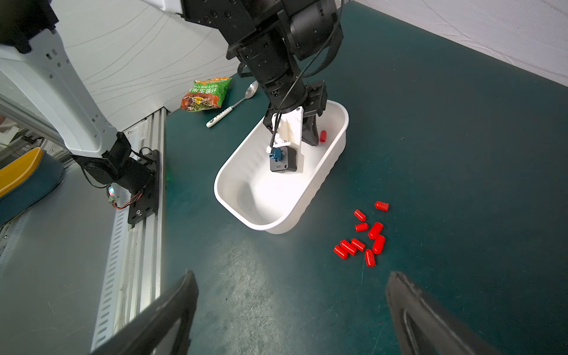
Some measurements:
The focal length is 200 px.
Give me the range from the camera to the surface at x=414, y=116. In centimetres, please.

38.7 centimetres

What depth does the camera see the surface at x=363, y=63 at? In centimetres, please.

52.1 centimetres

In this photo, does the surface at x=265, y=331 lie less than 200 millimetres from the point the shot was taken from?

No

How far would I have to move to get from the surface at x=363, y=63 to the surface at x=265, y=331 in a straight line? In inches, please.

22.7 inches

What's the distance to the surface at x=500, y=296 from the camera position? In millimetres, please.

225 millimetres

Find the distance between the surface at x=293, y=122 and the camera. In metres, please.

0.291 metres

